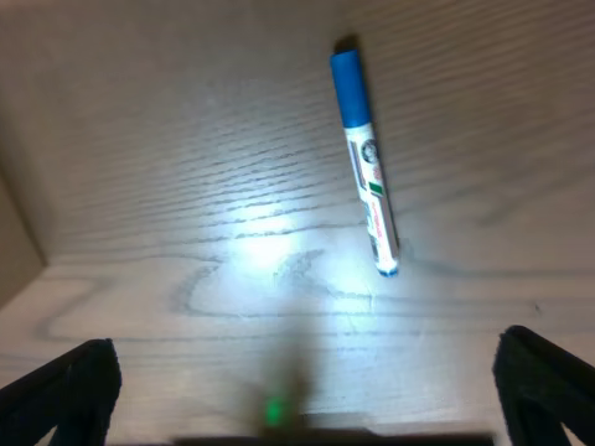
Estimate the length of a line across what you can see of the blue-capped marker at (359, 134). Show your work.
Physical span ≈ 13.4 cm
Edge pixels: (342, 52), (389, 275)
Apparent span = √((389 - 342)² + (275 - 52)²) = 228 px
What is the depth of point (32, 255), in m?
0.30
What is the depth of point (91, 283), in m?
0.31
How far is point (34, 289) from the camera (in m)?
0.32
